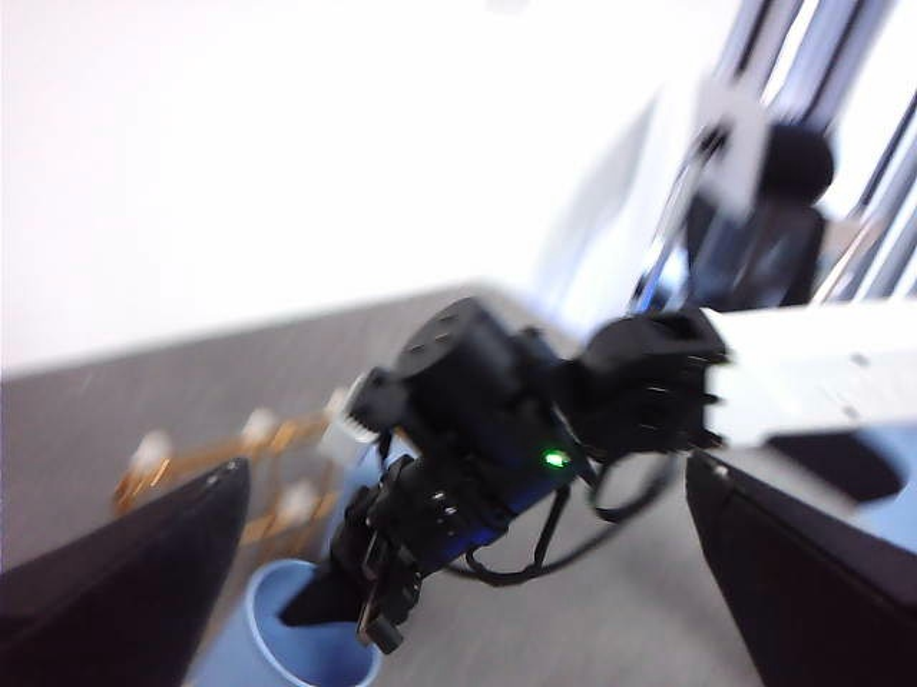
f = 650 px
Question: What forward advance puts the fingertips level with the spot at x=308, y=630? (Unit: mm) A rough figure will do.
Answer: 205 millimetres from the fingertips.

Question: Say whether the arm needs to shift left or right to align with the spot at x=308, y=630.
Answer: Should be left.

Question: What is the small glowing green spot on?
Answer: The black robot arm

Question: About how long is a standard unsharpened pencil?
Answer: A standard unsharpened pencil is about 19 centimetres long.

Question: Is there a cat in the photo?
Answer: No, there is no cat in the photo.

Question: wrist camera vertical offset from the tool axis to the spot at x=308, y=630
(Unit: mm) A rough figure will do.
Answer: 239 millimetres down relative to the gripper axis.

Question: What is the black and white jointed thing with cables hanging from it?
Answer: A robot arm

